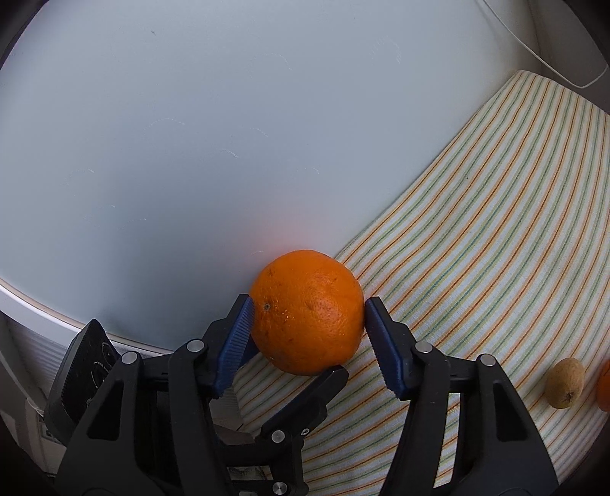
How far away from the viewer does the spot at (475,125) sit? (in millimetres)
101

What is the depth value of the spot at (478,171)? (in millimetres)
95

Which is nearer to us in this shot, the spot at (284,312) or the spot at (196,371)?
spot at (196,371)

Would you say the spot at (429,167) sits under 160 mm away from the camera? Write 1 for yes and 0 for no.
1

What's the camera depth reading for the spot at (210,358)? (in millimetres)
68

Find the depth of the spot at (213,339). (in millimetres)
76

